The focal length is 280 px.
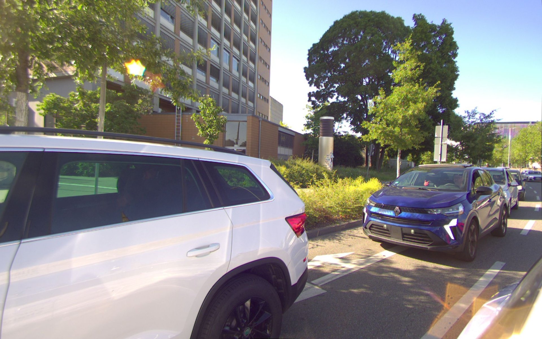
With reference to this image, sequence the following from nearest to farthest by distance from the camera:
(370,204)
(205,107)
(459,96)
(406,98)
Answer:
(370,204)
(406,98)
(205,107)
(459,96)

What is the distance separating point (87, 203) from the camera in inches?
105

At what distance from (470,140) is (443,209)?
18.3m

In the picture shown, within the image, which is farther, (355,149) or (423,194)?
(355,149)

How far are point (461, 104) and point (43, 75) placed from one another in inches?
1386

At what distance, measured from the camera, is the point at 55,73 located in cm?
396

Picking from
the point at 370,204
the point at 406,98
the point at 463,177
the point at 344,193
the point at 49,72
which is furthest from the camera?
the point at 406,98

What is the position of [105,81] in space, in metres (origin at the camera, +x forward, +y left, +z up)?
(4.43, 2.56, 1.29)

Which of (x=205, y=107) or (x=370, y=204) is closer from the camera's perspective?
(x=370, y=204)

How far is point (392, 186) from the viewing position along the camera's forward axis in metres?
5.68

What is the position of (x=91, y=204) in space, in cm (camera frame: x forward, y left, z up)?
(267, 168, -35)

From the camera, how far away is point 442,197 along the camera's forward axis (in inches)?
181

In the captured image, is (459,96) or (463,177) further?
(459,96)

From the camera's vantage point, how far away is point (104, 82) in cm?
446

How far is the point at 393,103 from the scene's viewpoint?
441 inches

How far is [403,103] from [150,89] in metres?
9.92

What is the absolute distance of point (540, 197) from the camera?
1514 cm

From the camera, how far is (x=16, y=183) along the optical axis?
1.30 metres

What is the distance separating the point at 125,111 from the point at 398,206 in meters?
21.6

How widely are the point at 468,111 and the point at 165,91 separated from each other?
21772 mm

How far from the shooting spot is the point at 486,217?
5.11 meters

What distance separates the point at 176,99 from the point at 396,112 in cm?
864

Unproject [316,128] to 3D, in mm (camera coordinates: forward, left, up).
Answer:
(22754, -4016, 2985)
